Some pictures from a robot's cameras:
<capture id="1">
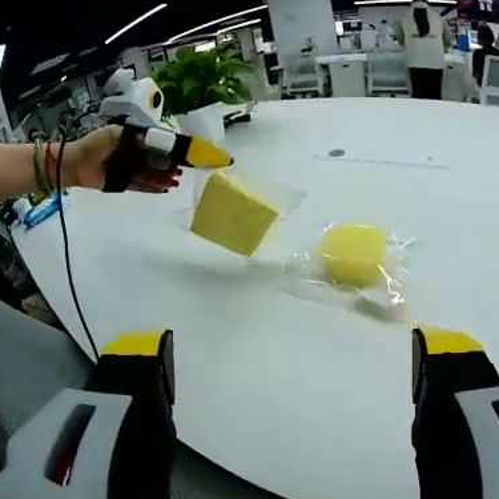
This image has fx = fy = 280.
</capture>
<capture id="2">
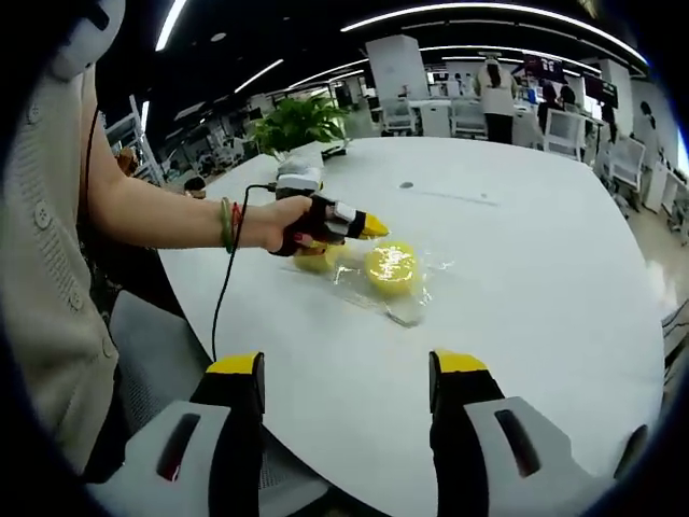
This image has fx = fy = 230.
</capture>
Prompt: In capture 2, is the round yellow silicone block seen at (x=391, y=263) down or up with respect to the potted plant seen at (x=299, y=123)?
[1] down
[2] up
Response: [1] down

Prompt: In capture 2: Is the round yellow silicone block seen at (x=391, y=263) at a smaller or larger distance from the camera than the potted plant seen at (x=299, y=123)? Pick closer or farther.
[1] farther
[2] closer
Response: [2] closer

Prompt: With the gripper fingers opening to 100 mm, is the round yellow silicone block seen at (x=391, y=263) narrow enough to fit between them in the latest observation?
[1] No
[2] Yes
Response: [2] Yes

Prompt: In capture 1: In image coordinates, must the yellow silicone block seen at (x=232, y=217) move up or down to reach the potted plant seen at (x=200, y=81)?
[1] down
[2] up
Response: [2] up

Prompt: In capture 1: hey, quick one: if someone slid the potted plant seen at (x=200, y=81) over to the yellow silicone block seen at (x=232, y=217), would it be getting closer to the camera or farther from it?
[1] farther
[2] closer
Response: [2] closer

